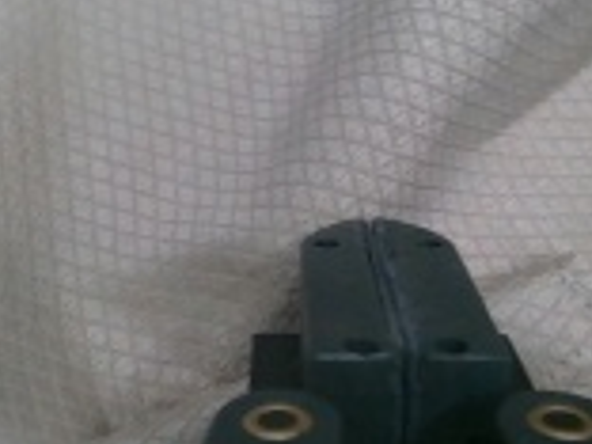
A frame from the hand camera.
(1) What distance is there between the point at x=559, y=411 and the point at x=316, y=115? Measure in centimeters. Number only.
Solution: 6.4
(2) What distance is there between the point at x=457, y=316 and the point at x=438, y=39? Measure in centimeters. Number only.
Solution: 5.2
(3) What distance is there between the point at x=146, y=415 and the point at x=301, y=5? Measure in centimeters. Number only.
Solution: 6.7
